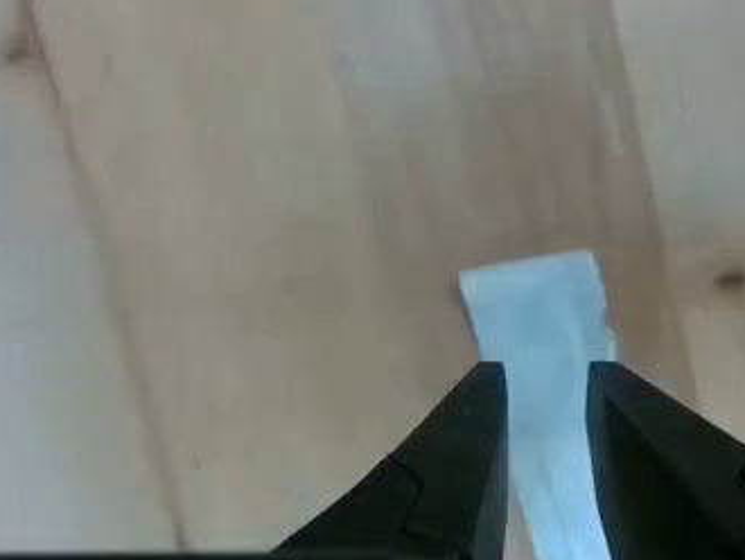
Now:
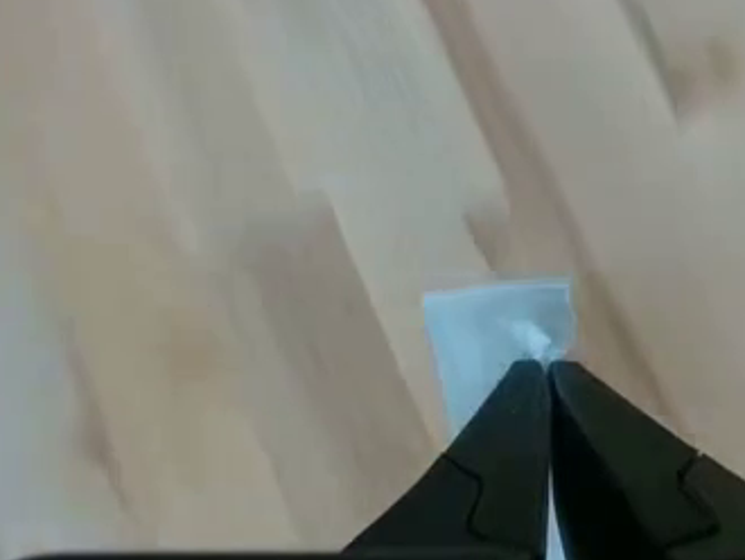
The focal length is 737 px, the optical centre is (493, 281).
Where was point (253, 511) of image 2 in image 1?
[321, 210]
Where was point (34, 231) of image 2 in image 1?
out of view
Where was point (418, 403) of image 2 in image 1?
[639, 70]
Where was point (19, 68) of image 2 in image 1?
out of view
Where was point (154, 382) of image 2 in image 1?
out of view
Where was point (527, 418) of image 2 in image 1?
on the gripper
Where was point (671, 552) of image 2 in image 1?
on the gripper
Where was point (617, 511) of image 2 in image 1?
on the gripper
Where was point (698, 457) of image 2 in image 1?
on the gripper
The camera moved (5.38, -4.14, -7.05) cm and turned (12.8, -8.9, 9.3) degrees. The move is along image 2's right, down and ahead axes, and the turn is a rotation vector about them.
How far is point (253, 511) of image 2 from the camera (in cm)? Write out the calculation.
Match in image 1: (321, 210)
Lens distortion: small
Corrected for the turn = (321, 210) rotated by (-12.8, 8.9, -9.3) degrees = (442, 394)
Shift in x = 442 - 253 = 189 px
Pixels from centre = 442 - 493 = -51 px
Depth = (focal length * move right - pixels from centre * move ahead) / shift = (737 * 5.38 - (-51) * (-7.05)) / 189 = (3965.06 - 359.55) / 189 = 3605.51 / 189 = 19.1 cm
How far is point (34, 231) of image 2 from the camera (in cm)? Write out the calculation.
Match in image 1: out of view, so can't triangulate
Depth by eye ≈ 20.6 cm
